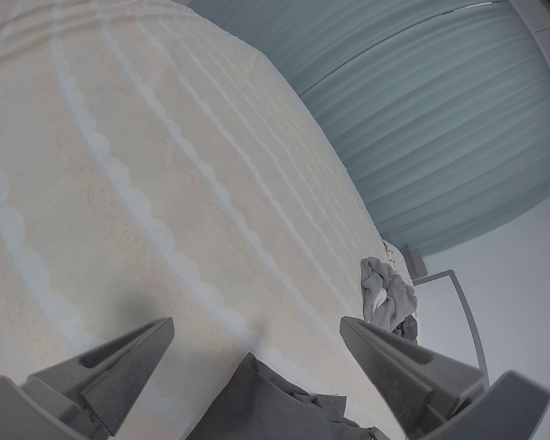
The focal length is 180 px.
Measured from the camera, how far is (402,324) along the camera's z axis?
0.45 meters

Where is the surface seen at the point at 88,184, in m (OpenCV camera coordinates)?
(-0.118, -0.026, 0.081)

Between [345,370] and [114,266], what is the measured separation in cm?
32.7

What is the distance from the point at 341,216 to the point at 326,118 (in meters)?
1.11

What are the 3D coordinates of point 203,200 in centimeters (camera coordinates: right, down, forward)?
(-6.3, -1.8, 15.4)

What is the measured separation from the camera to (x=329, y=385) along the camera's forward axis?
0.18 meters

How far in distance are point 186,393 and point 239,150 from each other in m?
0.25

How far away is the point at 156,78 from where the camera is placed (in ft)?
0.53

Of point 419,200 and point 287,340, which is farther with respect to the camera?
point 419,200

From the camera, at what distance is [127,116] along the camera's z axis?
0.12 m

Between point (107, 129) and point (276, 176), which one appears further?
point (276, 176)

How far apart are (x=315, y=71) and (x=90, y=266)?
63.57 inches

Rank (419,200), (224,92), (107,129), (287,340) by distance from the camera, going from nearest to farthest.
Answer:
(107,129) < (287,340) < (224,92) < (419,200)

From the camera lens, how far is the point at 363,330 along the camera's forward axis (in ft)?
0.24

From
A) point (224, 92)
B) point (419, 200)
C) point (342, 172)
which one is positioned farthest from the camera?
point (419, 200)

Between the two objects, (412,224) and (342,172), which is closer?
(342,172)

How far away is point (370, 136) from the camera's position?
1.23 m

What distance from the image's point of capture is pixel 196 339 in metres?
0.10

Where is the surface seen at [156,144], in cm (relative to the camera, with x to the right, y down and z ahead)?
(-10.2, -6.9, 13.5)

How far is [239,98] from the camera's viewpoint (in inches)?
12.12

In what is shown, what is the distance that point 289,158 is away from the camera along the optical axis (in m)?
0.36

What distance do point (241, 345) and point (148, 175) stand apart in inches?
6.00

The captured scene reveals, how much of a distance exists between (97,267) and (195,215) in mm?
82
